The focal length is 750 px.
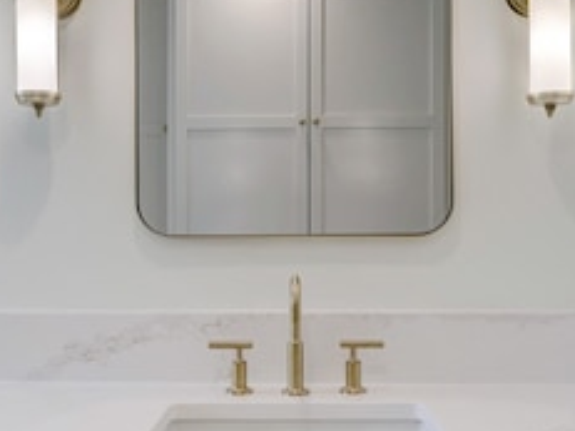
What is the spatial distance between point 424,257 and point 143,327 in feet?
1.78

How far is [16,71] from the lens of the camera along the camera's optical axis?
139 centimetres

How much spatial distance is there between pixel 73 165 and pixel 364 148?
553mm

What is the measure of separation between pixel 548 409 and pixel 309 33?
771 mm

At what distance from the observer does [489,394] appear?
132cm

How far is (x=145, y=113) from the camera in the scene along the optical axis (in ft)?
4.64

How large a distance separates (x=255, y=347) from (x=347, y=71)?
0.54 metres

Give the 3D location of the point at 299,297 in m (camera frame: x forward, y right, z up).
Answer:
(1.36, 0.02, -0.15)

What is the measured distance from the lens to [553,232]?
4.62ft

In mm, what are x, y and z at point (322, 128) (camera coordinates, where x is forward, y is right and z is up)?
(1399, 65, 163)

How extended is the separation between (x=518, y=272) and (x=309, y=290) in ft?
1.29

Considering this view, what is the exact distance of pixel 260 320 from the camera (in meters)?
1.39

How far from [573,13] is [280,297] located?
2.53ft

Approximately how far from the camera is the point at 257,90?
1.40 m

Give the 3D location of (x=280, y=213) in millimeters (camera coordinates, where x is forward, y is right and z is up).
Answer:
(1412, -14, 5)

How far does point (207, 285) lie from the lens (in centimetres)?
143

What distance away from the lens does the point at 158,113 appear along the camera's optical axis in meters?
1.41

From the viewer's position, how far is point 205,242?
4.68 feet
